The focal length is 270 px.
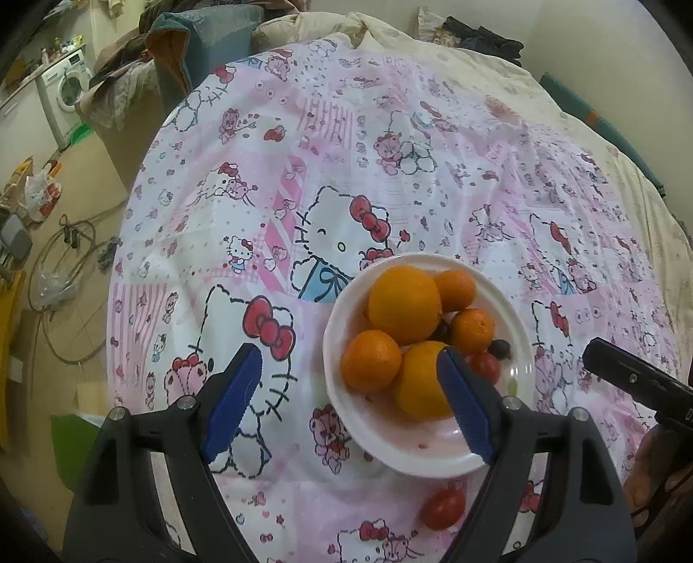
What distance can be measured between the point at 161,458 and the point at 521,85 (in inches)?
56.26

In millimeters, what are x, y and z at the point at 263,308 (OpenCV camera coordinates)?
(-62, 22, 187)

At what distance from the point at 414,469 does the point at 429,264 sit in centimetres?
17.8

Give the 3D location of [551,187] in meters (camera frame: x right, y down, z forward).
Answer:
(0.356, -0.159, 0.350)

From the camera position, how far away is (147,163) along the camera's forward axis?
20.5 cm

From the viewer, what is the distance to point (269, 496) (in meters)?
0.132

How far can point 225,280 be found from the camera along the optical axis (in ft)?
0.608

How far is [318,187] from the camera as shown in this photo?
0.275m

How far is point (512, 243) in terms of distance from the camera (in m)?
0.296

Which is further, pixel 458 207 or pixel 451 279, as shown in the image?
pixel 458 207

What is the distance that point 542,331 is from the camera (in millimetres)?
231

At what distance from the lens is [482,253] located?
280 mm

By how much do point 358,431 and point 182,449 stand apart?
12.9cm

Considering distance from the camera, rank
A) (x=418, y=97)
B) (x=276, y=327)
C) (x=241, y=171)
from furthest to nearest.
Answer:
(x=418, y=97), (x=241, y=171), (x=276, y=327)

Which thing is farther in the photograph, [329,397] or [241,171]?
[241,171]

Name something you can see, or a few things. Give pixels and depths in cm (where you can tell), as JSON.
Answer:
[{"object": "white washing machine", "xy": [65, 87]}, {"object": "tan floor", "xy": [73, 328]}, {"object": "coiled hose", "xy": [60, 269]}, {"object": "teal cushion", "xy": [203, 47]}, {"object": "plastic bag", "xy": [41, 195]}, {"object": "pink-and-white cartoon-cat sheet", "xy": [328, 143], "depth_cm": 31.3}]

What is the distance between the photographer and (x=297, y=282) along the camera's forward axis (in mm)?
224

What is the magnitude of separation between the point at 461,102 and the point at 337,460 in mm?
707
